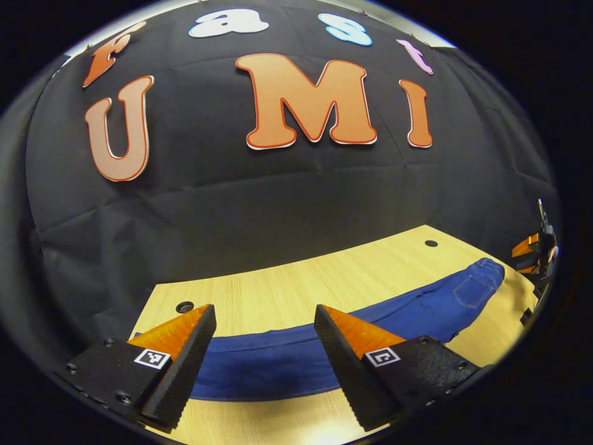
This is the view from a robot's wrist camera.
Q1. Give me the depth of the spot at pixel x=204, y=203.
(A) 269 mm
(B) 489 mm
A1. B

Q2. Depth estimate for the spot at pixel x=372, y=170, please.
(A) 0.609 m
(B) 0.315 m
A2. A

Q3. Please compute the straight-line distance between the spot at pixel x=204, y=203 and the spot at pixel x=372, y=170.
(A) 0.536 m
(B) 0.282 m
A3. A

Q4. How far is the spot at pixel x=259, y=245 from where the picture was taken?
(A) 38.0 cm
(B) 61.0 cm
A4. B

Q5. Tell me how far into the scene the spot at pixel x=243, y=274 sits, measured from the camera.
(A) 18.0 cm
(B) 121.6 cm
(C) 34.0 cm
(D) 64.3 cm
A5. D

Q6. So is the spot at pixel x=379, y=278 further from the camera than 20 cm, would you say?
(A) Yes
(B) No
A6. A

